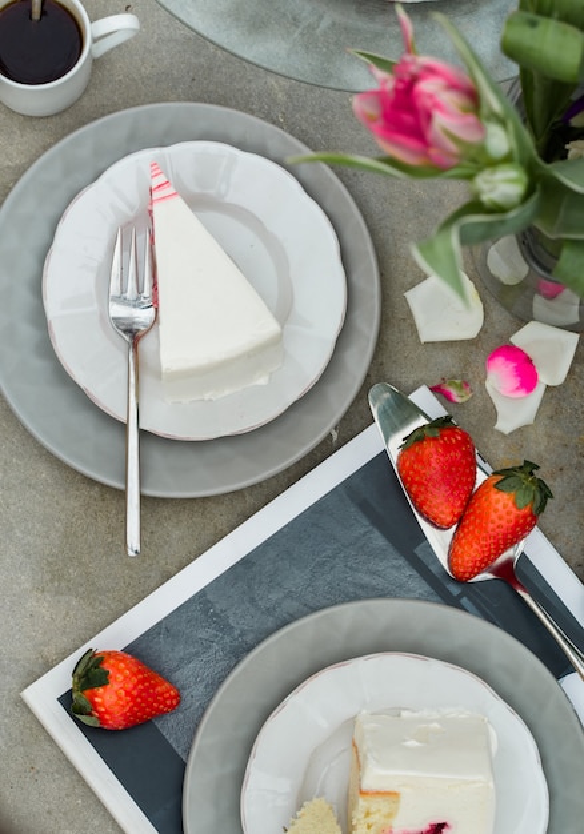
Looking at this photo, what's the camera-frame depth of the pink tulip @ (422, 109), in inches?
Close to 25.3 inches.

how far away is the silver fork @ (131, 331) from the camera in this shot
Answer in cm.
Around 90.4 centimeters.

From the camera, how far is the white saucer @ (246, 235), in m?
I'd say 0.924 meters.

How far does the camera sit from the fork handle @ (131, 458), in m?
It's about 0.885 meters away.

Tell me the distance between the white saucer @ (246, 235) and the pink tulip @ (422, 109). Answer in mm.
I'd say 291 millimeters.

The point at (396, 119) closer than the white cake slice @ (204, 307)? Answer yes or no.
Yes

